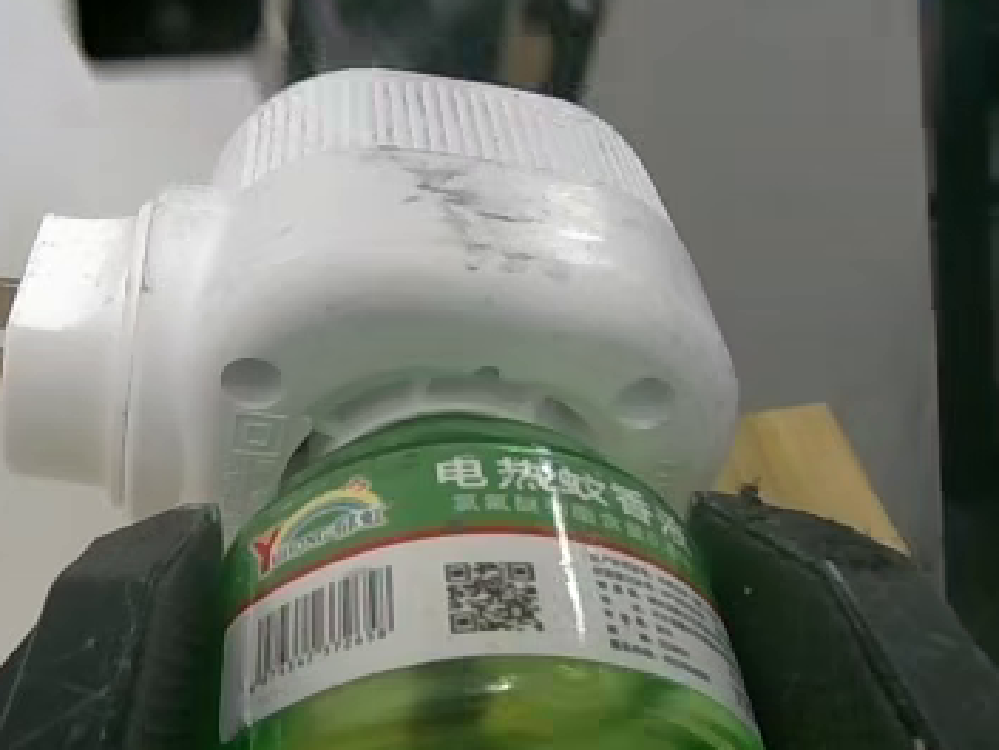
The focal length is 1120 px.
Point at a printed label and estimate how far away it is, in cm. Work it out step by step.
Position in the image: (432, 552)
Edge pixels: (229, 595), (705, 587)
Apparent size = √((705 − 229)² + (595 − 587)²) = 476 px
Actual size ≈ 3.4 cm
Depth = focal length × actual size / apparent size = 1120 × 3.4 / 476 = 8.0 cm
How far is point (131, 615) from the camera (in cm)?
7.2
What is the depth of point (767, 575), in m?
0.080
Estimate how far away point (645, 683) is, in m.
0.069
